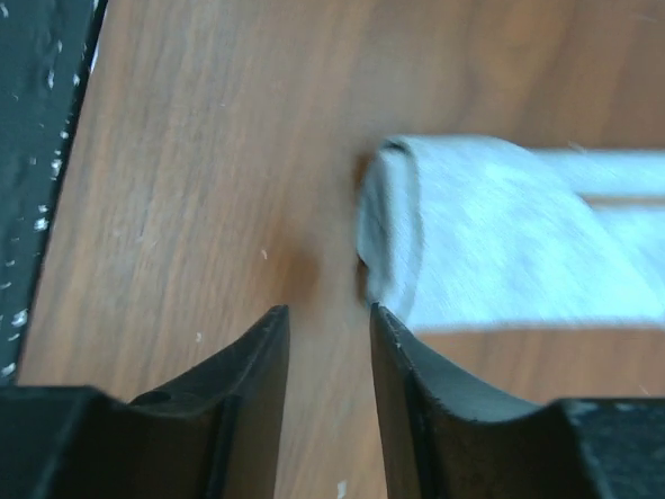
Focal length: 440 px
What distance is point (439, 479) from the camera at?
approx. 6.1 cm
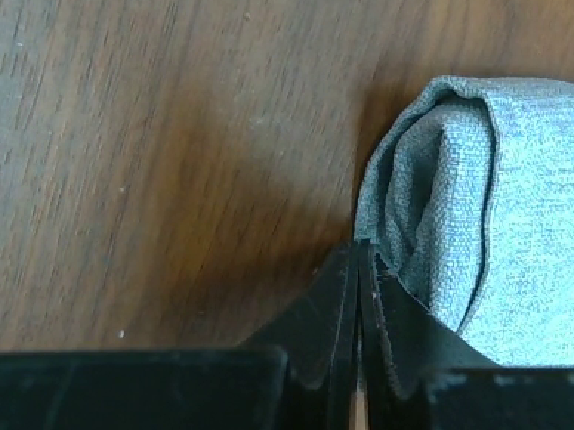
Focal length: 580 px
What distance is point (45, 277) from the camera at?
approx. 13.4 cm
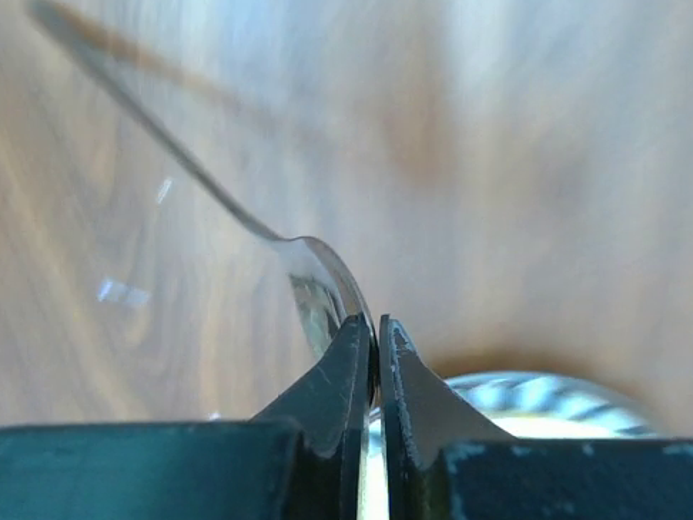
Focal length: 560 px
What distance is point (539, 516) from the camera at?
approx. 3.0 cm
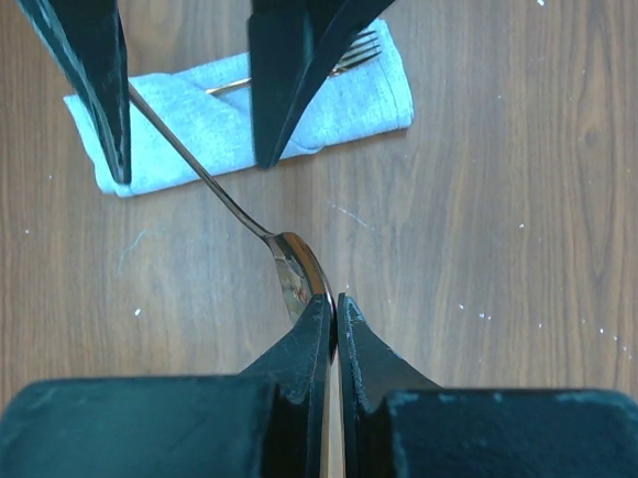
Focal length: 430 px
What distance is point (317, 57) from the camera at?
approx. 16.4 cm
